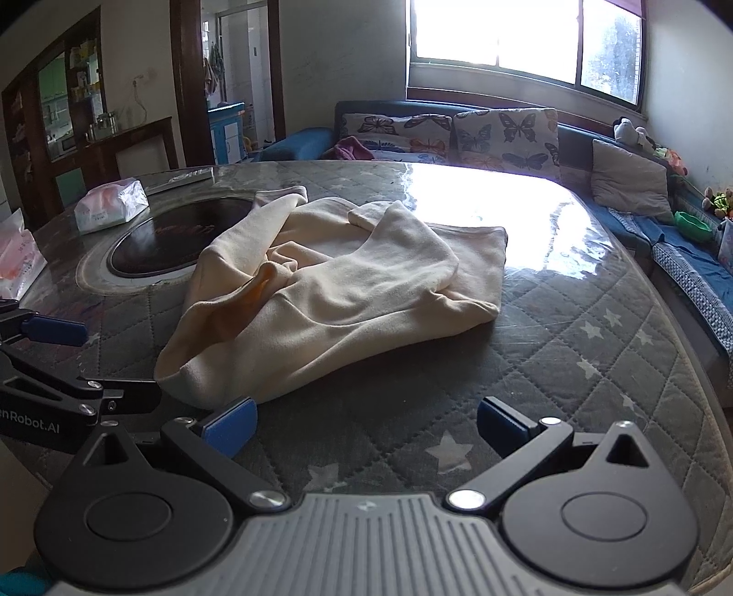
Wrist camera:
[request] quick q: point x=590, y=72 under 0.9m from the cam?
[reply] no
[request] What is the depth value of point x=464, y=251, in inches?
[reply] 13.1
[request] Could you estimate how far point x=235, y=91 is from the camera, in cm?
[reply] 354.8
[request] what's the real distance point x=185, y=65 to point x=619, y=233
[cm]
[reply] 295.9
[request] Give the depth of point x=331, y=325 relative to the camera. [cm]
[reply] 23.0
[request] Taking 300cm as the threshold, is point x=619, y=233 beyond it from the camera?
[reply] no
